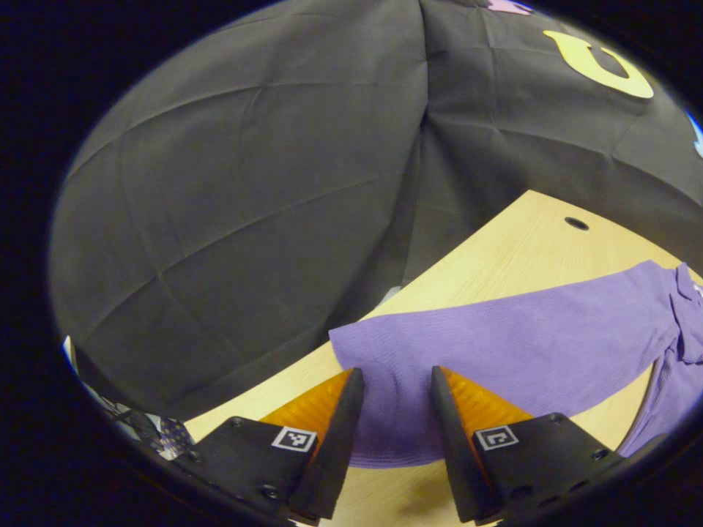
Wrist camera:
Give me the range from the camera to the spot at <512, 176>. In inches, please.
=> 22.6 in
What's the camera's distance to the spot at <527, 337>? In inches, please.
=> 5.5 in
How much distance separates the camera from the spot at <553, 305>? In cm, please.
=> 16.0 cm
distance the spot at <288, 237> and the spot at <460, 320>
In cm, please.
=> 55.3 cm
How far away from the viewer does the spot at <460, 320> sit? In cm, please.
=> 17.0 cm
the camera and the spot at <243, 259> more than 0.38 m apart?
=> yes
